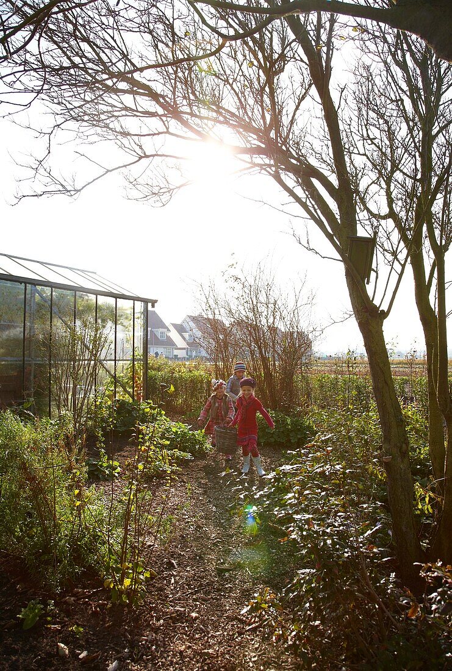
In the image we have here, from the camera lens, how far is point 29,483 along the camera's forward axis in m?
2.98

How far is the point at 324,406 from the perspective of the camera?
8188 millimetres

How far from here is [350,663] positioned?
6.43ft

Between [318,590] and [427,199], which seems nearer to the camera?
[318,590]

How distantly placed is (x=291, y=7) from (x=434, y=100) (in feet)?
5.07

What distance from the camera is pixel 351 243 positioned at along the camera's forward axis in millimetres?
3062

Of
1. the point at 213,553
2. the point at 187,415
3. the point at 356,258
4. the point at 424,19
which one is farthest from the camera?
the point at 187,415

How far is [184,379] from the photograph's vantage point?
12.5 metres

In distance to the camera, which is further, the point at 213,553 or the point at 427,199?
the point at 213,553

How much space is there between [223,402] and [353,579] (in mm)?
4712

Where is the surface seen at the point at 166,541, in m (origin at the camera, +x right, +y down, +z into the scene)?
(-0.43, 1.51, 3.30)

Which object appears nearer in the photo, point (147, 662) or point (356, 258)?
point (147, 662)

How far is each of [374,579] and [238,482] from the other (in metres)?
3.56

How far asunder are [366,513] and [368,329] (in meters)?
1.20

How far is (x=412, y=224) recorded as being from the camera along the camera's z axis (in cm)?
317

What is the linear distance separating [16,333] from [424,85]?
7.50 meters

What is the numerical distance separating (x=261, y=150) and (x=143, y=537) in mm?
3018

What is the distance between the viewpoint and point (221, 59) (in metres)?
3.70

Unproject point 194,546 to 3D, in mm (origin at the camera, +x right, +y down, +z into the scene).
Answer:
(-266, 1805, 3883)

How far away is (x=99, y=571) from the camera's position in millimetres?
2939

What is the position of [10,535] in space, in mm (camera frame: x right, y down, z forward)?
(-1445, 1341, 3043)

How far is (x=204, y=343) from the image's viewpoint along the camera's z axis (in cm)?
1163

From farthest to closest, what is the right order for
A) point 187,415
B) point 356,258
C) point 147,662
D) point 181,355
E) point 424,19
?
1. point 181,355
2. point 187,415
3. point 356,258
4. point 147,662
5. point 424,19
